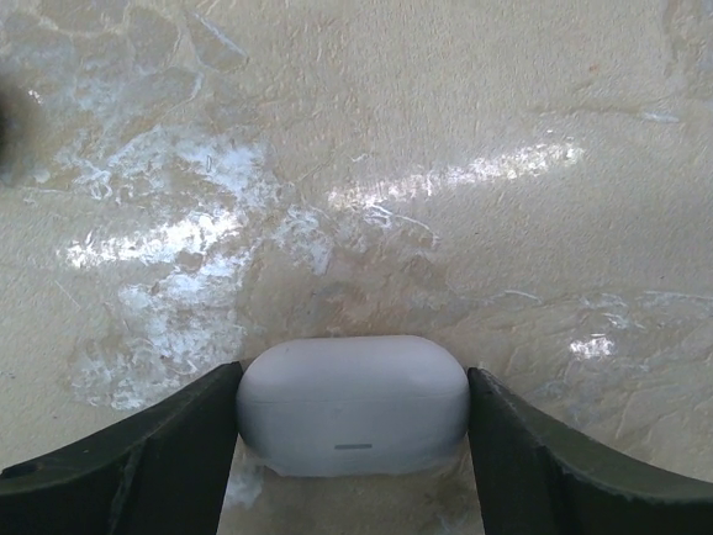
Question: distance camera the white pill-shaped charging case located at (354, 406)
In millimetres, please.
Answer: 125 millimetres

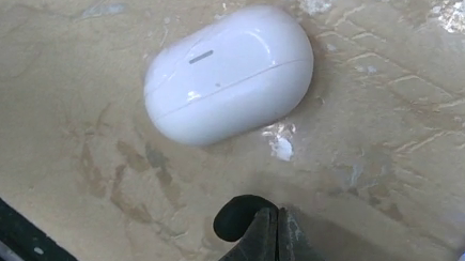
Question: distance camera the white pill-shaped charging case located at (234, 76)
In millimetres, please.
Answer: 140 millimetres

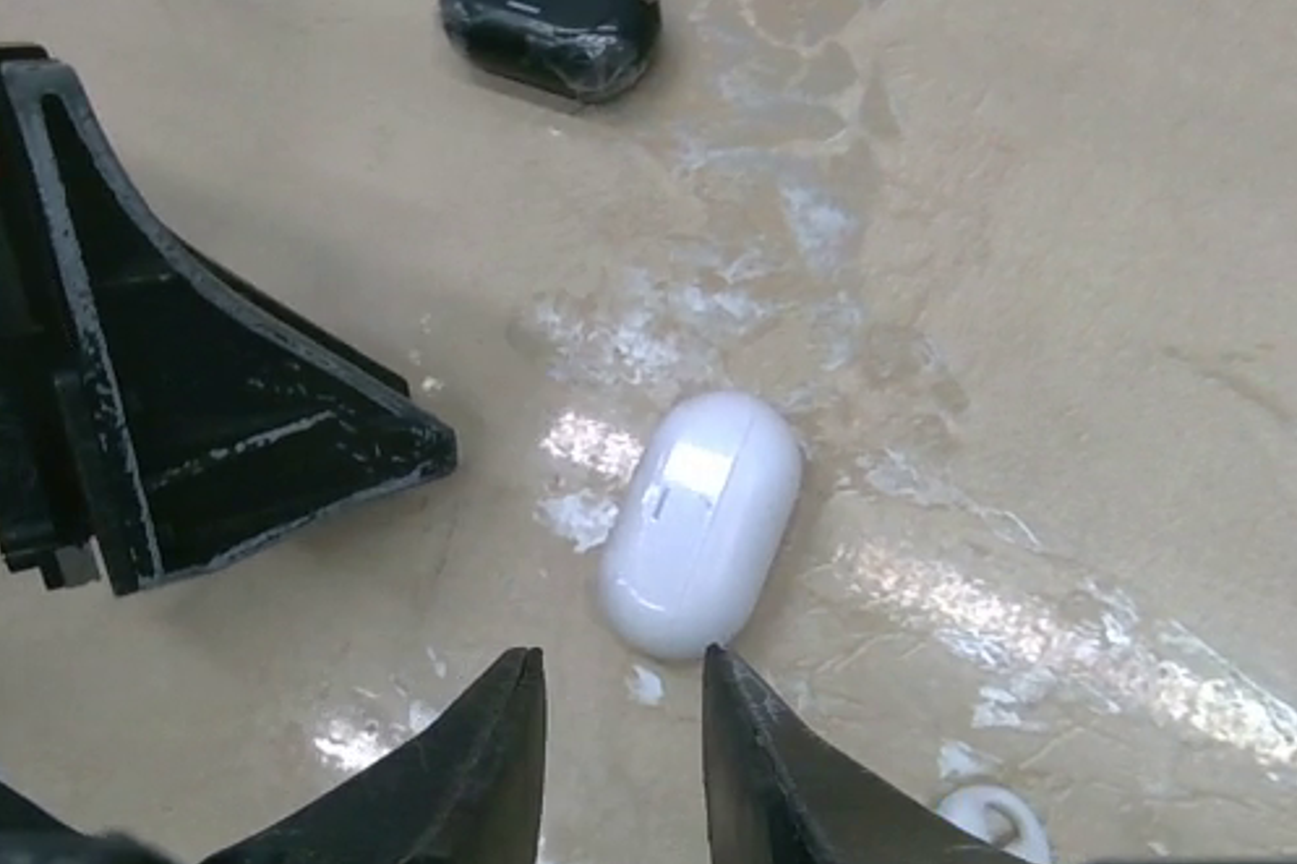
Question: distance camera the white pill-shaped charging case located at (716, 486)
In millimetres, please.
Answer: 242 millimetres

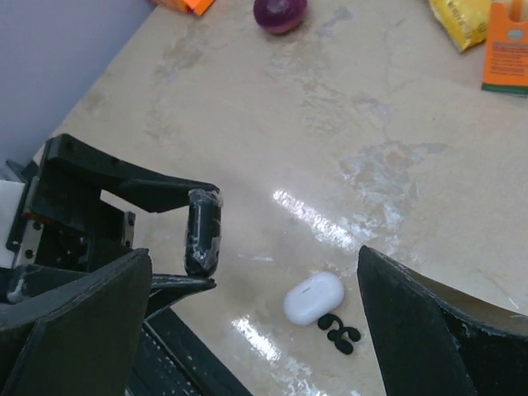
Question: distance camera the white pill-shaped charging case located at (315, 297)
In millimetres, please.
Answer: 363 millimetres

